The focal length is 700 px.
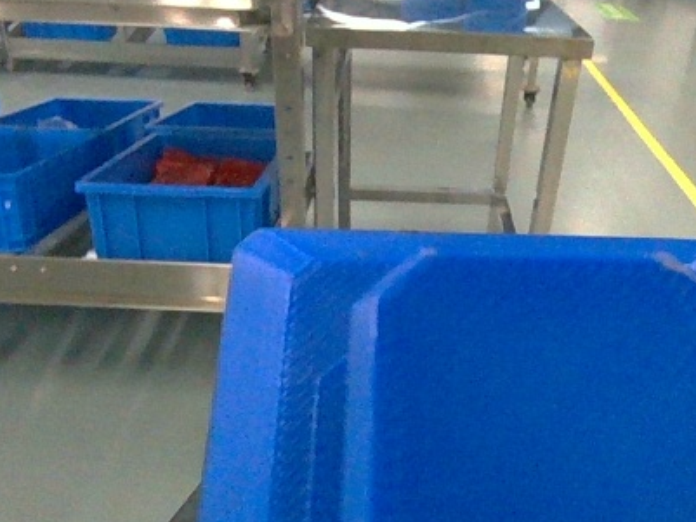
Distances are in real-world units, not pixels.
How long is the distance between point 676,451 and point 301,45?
1.31 metres

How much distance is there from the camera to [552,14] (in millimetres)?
1512

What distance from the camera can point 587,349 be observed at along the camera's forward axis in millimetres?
63

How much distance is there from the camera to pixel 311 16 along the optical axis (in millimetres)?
1402

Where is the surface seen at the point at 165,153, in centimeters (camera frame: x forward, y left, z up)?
(176.1, 44.5, 26.4)

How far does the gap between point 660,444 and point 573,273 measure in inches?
0.67

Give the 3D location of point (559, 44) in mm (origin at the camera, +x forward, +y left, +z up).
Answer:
(1307, -399, 409)

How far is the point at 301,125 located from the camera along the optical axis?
135.0 cm

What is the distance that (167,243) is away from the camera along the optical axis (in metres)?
1.40

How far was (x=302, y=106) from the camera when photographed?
1327mm

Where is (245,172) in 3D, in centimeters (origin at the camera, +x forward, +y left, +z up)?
(169.8, 24.1, 21.0)

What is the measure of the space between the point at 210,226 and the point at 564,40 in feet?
2.49

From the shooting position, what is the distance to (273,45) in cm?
127.8

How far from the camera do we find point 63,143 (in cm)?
177.7

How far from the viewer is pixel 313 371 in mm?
67

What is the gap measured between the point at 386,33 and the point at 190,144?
664 millimetres
